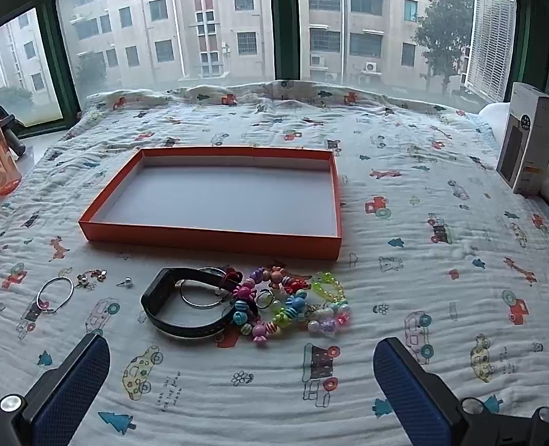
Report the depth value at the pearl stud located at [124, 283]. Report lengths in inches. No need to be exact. I'd say 11 inches.
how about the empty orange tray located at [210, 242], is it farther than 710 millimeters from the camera no
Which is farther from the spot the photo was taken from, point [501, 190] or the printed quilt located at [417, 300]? That's point [501, 190].
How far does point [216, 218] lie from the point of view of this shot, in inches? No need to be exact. It's 15 inches away.
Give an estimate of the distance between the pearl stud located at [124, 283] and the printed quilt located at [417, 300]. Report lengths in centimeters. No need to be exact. About 29 centimeters apart.
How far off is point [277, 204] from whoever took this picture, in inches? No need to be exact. The depth is 15 inches.
